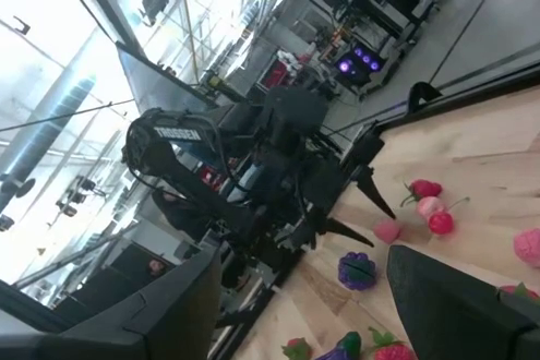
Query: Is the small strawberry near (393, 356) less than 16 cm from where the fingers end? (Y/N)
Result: N
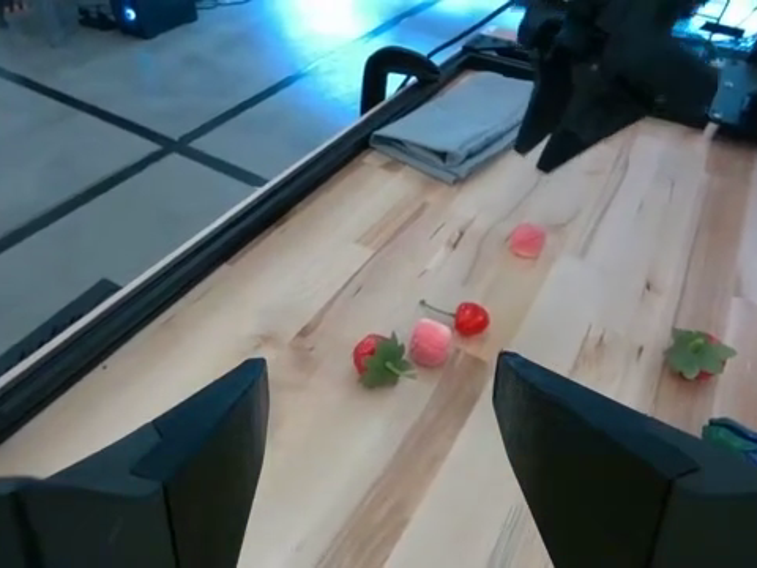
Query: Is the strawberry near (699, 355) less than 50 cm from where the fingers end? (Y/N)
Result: Y
